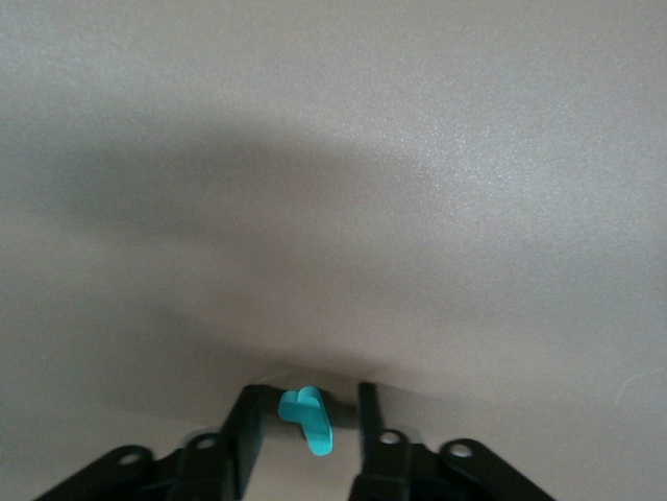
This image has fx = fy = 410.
Question: Estimate the camera's range to the point at [501, 201]. Roughly is fine.
Answer: 0.14 m.

Question: Estimate the camera's range to the point at [356, 224]. Roughly is fine.
Answer: 0.14 m.

Question: Estimate the camera's range to the point at [231, 450]. Roughly is fine.
Answer: 0.12 m.

Question: Estimate the camera's range to the point at [145, 276]. Roughly is fine.
Answer: 0.15 m.

Question: Estimate the camera's range to the point at [538, 308]. Roughly is fine.
Answer: 0.15 m.

Question: Estimate the camera's range to the point at [319, 447]. Roughly is fine.
Answer: 0.15 m.

Question: I want to know how far the point at [524, 413] is from the camera. Roughly is fine.
Answer: 0.16 m.

